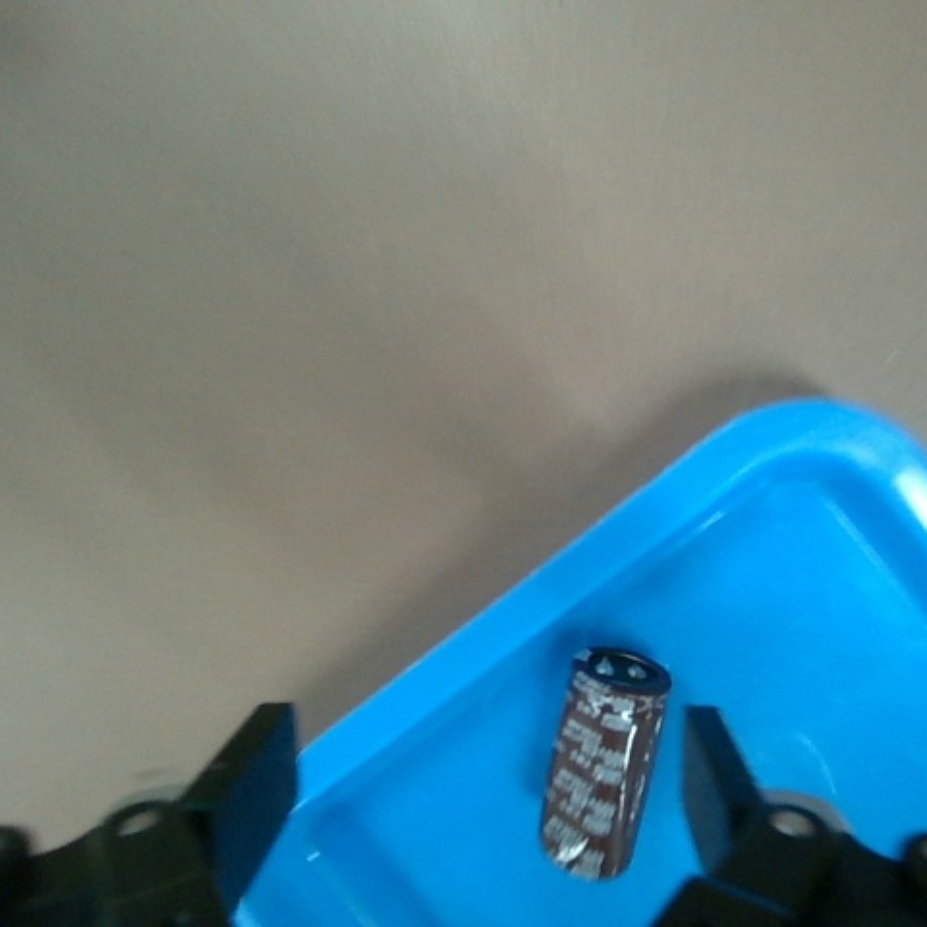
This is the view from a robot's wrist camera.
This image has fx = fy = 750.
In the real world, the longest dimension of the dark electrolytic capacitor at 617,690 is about 64 mm.
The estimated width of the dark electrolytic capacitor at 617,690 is 27 mm.
